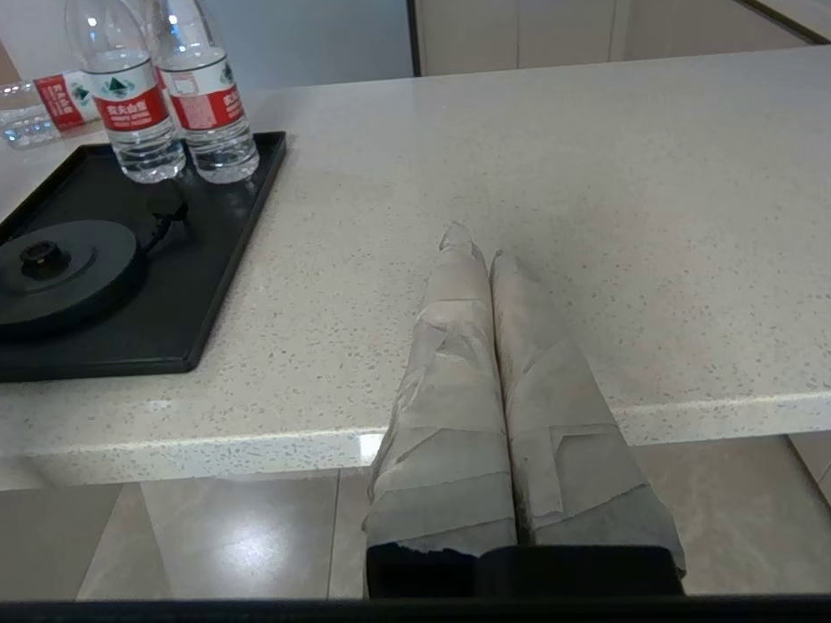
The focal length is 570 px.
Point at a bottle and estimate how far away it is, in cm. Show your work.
Position in the image: (102, 26)
Edges: (91, 91), (153, 70)
Size in pixels = √((153 - 91)² + (91 - 70)²) = 65 px
Actual size ≈ 6.0 cm
Distance = focal length × actual size / size in pixels = 570 × 6.0 / 65 = 52.6 cm
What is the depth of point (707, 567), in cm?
114.2
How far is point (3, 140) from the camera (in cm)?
69.3
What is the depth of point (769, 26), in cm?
101.5
